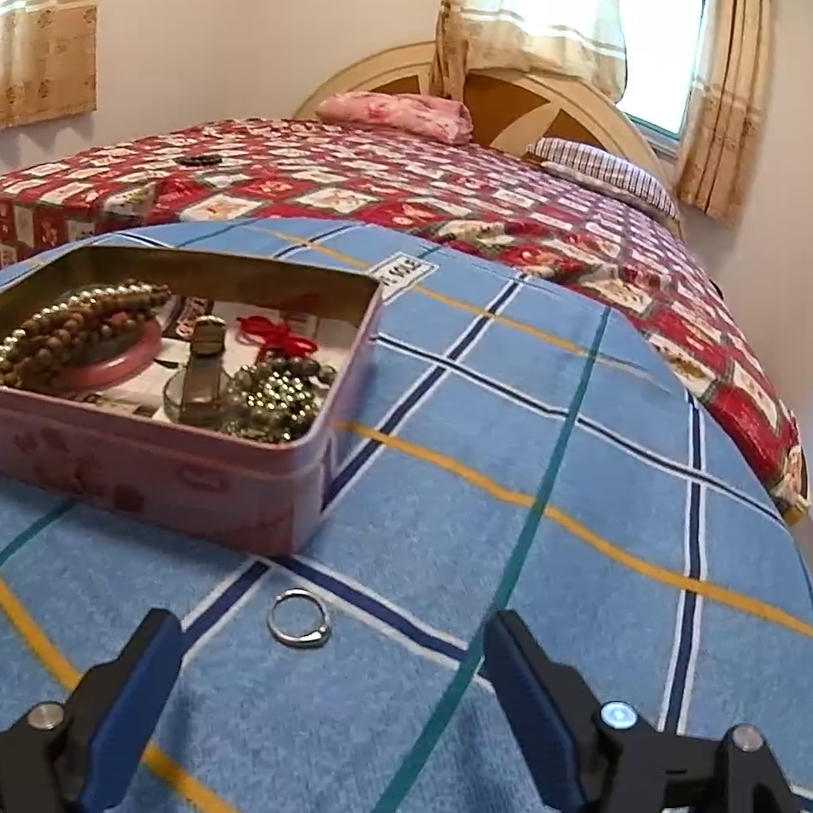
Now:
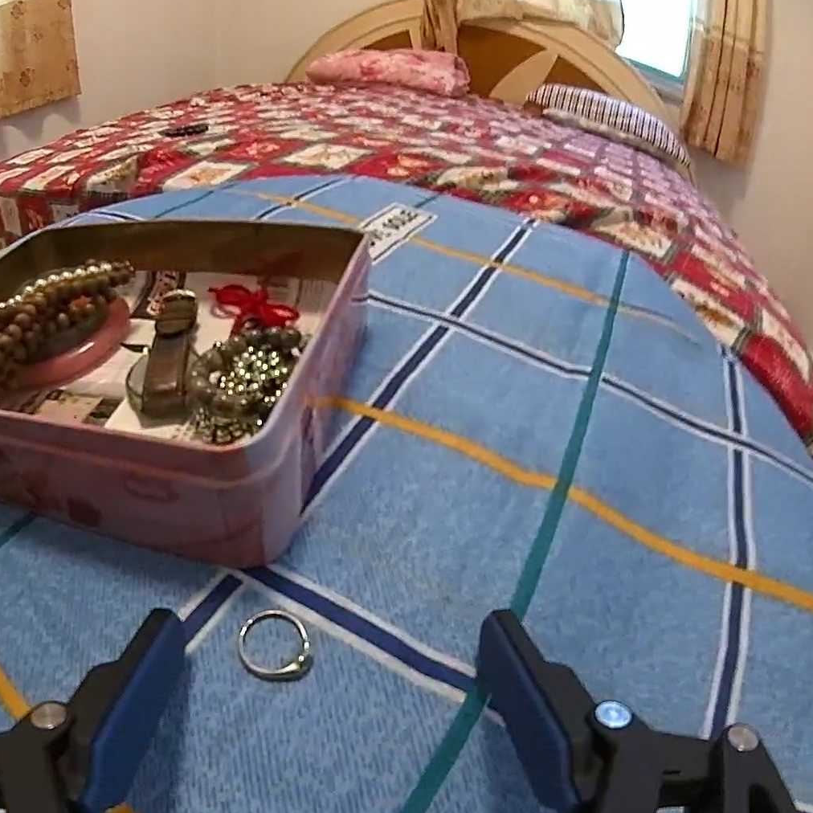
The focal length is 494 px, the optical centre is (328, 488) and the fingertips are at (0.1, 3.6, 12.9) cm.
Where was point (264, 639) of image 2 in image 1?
[290, 613]
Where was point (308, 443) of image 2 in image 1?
[328, 456]
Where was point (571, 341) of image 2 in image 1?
[553, 386]
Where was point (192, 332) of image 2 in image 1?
[222, 355]
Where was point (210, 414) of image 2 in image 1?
[242, 427]
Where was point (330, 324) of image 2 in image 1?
[354, 359]
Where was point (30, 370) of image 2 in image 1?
[72, 374]
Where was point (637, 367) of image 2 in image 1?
[610, 411]
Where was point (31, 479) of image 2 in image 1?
[82, 465]
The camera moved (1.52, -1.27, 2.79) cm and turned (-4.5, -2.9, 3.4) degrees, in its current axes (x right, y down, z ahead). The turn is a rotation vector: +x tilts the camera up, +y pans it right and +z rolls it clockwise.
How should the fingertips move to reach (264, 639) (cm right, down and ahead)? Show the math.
In image 1: (290, 613)
Lens distortion: small
With the camera's turn undone = (290, 613) rotated by (4.5, 2.9, -3.4) degrees = (322, 573)
Parallax in y = 573 − 639 = -66 px
Pixels from centre = 573 − 488 = 85 px
Depth = (focal length × move down − pixels from centre × move ahead) / parallax = (494 × (-1.27) − 85 × 2.79) / (-66) = (-627.38 − 237.15) / (-66) = -864.53 / (-66) = 13.1 cm
Right of the camera ≈ -1.8 cm
Down from the camera ≈ 4.2 cm
From the fingertips = (right, down, depth) − fingertips = (-1.8, 4.2, 13.1) − (0.1, 3.6, 12.9) = (-1.9, 0.6, 0.2) cm
Between the fingers? yes
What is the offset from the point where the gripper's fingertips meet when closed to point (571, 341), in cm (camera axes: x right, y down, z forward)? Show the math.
In image 1: (553, 386)
Lens distortion: too large to triangulate
Estimated depth ≈ 21.9 cm
Right of the camera ≈ 12.2 cm
Down from the camera ≈ -7.4 cm
From the fingertips = (right, down, depth) − fingertips = (12.2, -7.4, 21.9) − (0.1, 3.6, 12.9) = (12.1, -11.0, 9.0) cm
Between the fingers? no
